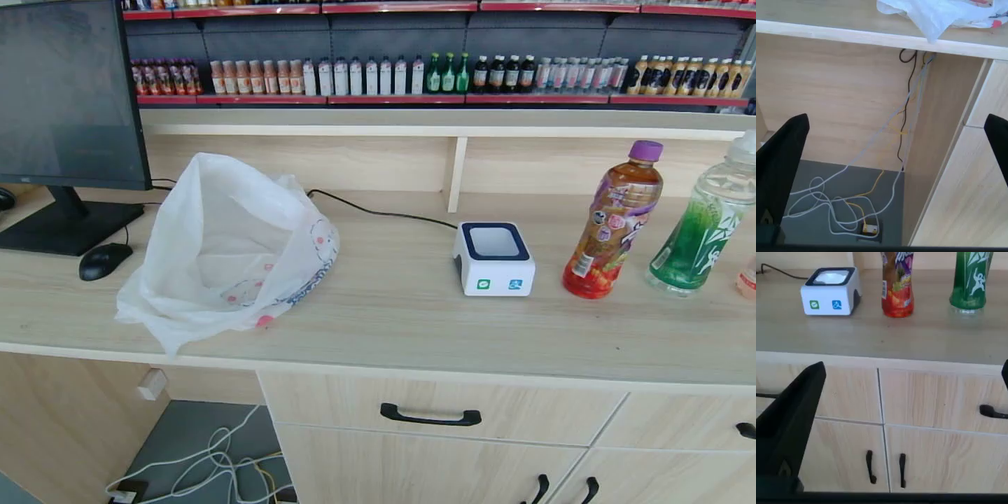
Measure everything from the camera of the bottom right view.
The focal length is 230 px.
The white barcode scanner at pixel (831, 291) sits 45.7 centimeters from the camera.
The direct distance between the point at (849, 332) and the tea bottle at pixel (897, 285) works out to 12.4 centimeters.
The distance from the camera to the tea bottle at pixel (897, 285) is 41.9 centimeters.
